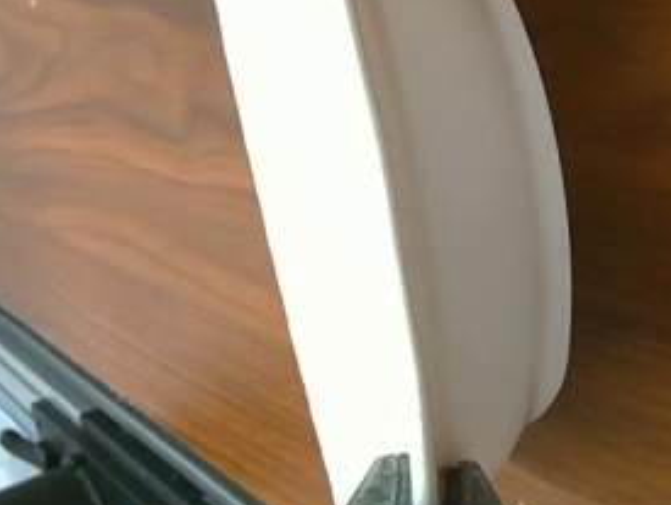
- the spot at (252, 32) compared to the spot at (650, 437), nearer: the spot at (650, 437)
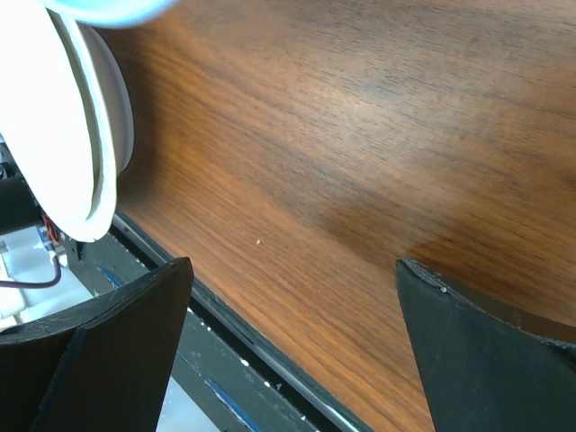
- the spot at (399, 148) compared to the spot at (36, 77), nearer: the spot at (399, 148)
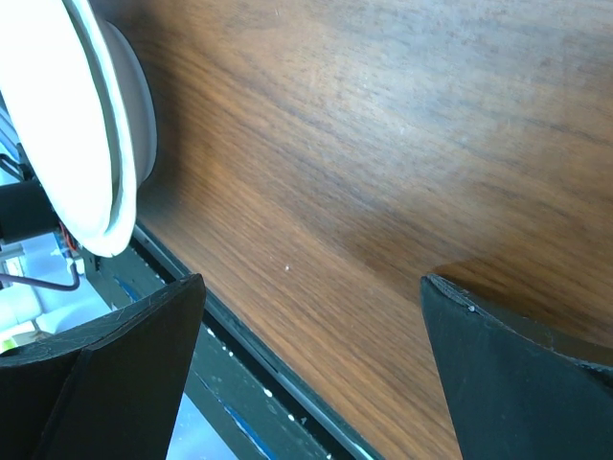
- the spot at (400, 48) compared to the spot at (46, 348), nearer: the spot at (46, 348)
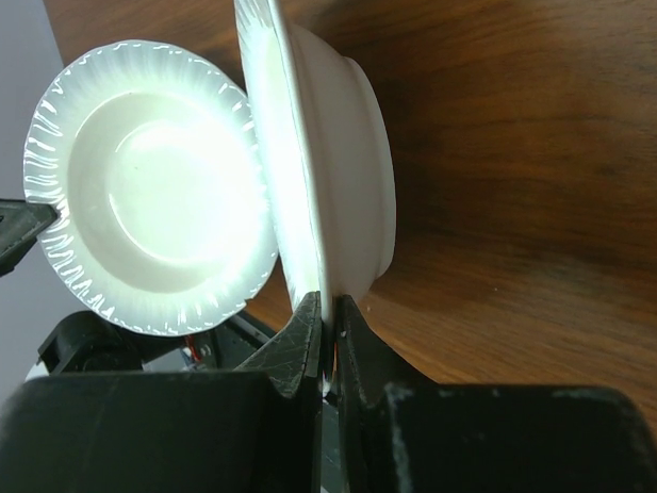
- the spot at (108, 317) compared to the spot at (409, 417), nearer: the spot at (409, 417)
